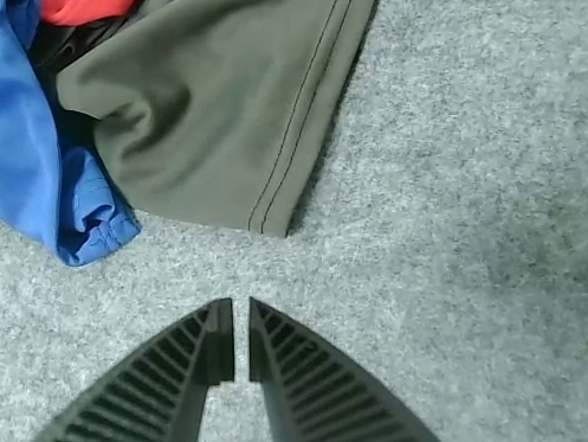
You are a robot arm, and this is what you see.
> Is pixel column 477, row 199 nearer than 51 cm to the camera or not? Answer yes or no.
yes
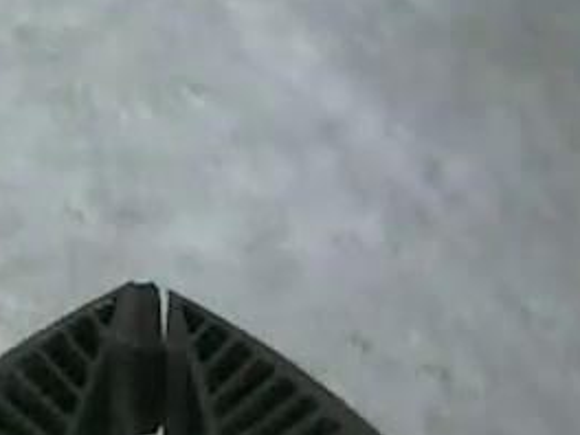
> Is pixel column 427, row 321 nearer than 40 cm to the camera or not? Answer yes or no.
yes
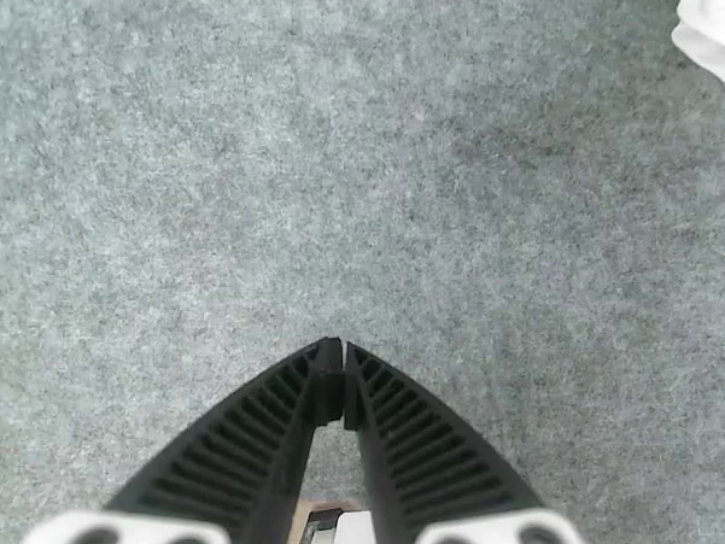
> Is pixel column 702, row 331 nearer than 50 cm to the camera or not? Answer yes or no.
yes
